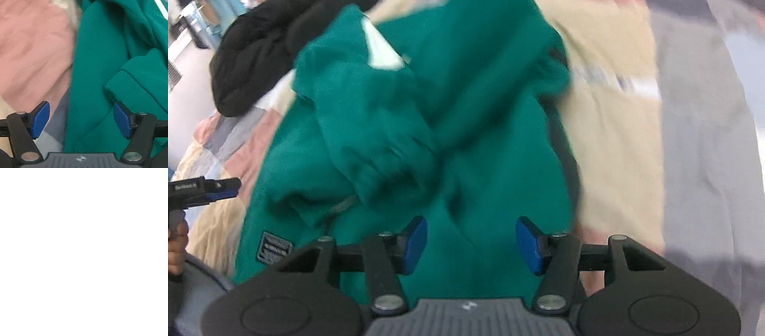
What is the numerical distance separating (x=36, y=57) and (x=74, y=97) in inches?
2.82

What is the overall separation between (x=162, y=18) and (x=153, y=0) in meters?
0.047

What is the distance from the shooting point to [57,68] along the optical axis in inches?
8.82

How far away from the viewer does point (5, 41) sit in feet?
0.685

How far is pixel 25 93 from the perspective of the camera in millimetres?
194

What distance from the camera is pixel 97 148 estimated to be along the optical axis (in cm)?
18.3

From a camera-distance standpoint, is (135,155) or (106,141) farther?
(106,141)

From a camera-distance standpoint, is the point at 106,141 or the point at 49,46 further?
the point at 49,46

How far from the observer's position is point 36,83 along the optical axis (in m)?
0.205

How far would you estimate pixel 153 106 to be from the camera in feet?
0.670

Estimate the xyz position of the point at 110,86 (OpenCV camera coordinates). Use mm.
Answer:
(33, 3, 220)

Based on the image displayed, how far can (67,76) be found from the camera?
23.1 cm

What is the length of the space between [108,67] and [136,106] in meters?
0.074

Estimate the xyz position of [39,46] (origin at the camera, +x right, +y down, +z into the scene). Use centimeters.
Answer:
(-6.0, -5.0, 22.9)

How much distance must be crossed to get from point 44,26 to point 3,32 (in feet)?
0.205

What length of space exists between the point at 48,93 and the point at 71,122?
46 millimetres

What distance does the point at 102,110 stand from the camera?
0.691 feet

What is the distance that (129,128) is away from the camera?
0.343ft

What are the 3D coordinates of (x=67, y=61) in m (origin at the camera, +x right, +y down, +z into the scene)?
(-0.022, -0.030, 0.234)

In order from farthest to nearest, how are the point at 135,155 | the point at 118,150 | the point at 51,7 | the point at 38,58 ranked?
the point at 51,7
the point at 38,58
the point at 118,150
the point at 135,155

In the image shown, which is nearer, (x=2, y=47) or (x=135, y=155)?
(x=135, y=155)

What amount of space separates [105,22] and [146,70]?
11.1 cm

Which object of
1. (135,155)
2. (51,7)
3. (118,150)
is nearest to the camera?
(135,155)
